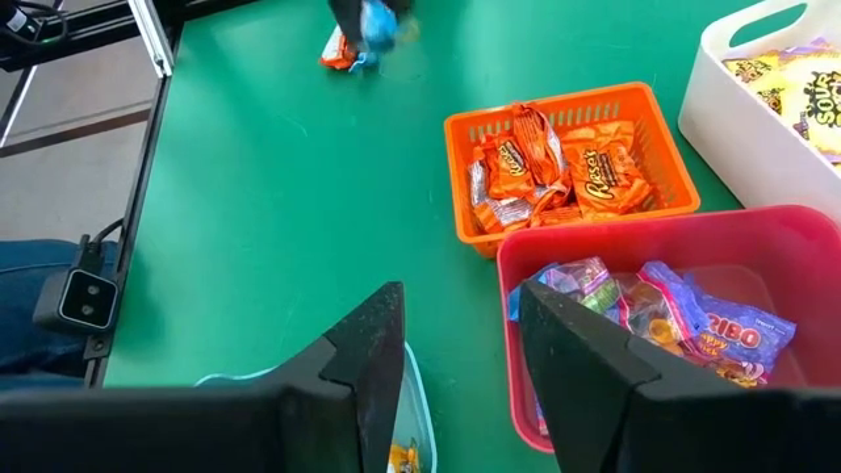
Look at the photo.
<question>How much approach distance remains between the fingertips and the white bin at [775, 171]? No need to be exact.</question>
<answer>About 7 inches</answer>
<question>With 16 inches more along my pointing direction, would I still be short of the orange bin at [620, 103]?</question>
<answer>No</answer>
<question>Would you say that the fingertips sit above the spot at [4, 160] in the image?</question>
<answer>No</answer>
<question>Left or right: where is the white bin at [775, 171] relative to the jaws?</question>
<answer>Right</answer>
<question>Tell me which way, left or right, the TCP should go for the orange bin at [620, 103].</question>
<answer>Right</answer>
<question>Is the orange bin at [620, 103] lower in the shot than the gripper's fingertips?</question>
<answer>No</answer>
